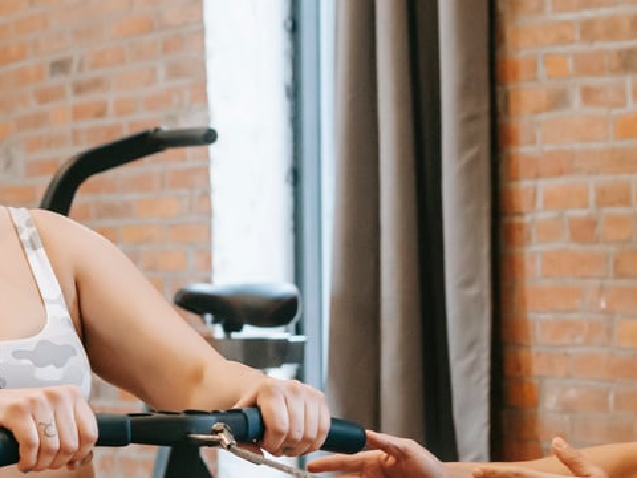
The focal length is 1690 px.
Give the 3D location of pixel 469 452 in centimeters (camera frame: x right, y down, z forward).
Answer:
(28, 40, 316)

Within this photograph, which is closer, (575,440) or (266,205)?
(575,440)

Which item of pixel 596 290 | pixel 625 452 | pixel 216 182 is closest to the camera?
pixel 625 452

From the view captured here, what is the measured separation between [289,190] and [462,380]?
0.95 meters

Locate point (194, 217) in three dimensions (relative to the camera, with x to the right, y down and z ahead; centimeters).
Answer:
(-29, -5, 390)

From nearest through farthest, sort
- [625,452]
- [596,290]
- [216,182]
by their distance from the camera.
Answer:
[625,452] < [596,290] < [216,182]

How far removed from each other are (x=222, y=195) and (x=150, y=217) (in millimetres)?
252

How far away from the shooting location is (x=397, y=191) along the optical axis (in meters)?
3.31

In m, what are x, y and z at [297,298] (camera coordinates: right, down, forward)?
(-0.04, 0.11, 3.23)

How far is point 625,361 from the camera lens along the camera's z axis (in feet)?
9.83

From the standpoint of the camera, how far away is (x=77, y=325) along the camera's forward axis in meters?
1.88

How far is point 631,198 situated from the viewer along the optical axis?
2998mm

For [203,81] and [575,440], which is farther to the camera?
[203,81]

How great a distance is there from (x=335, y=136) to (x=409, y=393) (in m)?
0.56

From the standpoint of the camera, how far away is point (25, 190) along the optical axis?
176 inches

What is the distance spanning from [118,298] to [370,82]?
1.65m

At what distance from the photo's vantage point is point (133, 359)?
1.86m

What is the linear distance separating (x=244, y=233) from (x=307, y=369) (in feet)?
1.14

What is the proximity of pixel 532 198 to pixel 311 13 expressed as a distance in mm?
1032

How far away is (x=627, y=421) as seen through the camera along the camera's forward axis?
2.99m

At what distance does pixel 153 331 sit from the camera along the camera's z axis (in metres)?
1.86

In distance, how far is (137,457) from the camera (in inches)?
160
